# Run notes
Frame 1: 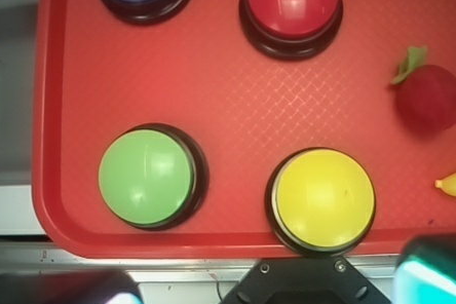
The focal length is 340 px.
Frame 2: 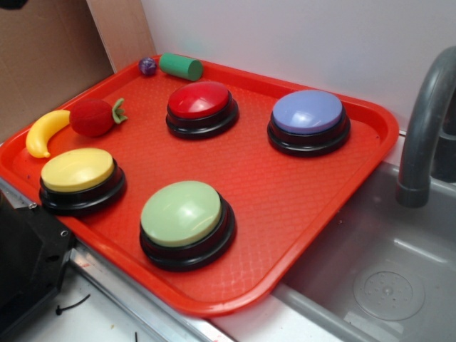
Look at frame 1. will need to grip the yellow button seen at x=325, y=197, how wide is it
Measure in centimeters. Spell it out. Seven centimetres.
